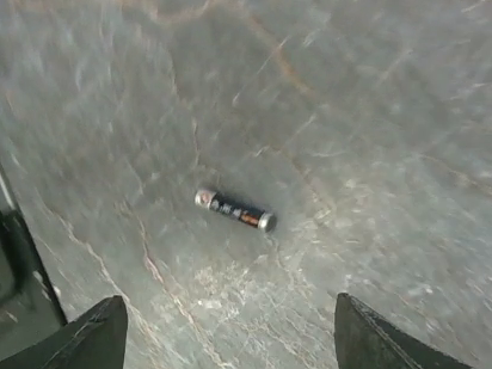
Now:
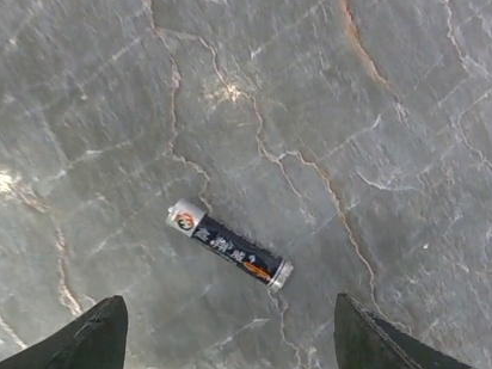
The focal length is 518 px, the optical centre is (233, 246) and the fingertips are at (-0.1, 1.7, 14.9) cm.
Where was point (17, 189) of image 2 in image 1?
[118, 205]
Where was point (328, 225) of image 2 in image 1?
[295, 185]
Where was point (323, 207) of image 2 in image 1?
[289, 176]
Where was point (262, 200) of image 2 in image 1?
[251, 180]
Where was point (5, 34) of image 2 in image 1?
[106, 124]
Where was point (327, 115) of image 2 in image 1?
[282, 120]
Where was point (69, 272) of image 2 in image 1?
[149, 248]
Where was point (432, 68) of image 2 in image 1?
[340, 78]
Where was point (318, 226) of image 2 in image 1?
[288, 187]
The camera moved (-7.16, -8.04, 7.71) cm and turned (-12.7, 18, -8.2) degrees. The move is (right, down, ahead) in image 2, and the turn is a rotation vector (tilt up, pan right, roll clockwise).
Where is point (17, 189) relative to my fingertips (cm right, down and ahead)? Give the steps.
Match in image 1: (118, 205)
Lens distortion: small
Corrected for the turn = (118, 205) rotated by (12.7, -18, 8.2) degrees = (-66, 38)
Parallax in y = 38 - 189 = -151 px
Pixels from centre = 38 - 246 = -208 px
Depth = (focal length * move down - pixels from centre * move ahead) / parallax = (518 * (-8.04) - (-208) * 7.71) / (-151) = (-4164.72 - (-1603.68)) / (-151) = -2561.04 / (-151) = 17.0 cm
Right of the camera = (x - centre x) * depth / focal length = (17 - 233) * 17.0 / 518 = -7.1 cm
Down from the camera = (y - centre y) * depth / focal length = (189 - 246) * 17.0 / 518 = -1.9 cm
Offset = (right, down, depth) - fingertips = (-7.1, -1.9, 17.0) - (-0.1, 1.7, 14.9) = (-7.0, -3.6, 2.1) cm
Between the fingers? no
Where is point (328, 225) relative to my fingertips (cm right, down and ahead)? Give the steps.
Match in image 1: (295, 185)
Lens distortion: small
Corrected for the turn = (295, 185) rotated by (12.7, -18, 8.2) degrees = (147, 60)
Parallax in x = 147 - 328 = -181 px
Pixels from centre = 147 - 233 = -86 px
Depth = (focal length * move right - pixels from centre * move ahead) / parallax = (518 * (-7.16) - (-86) * 7.71) / (-181) = (-3708.88 - (-663.06)) / (-181) = -3045.82 / (-181) = 16.8 cm
Right of the camera = (x - centre x) * depth / focal length = (328 - 233) * 16.8 / 518 = 3.1 cm
Down from the camera = (y - centre y) * depth / focal length = (225 - 246) * 16.8 / 518 = -0.7 cm
Offset = (right, down, depth) - fingertips = (3.1, -0.7, 16.8) - (-0.1, 1.7, 14.9) = (3.2, -2.4, 1.9) cm
Between the fingers? no
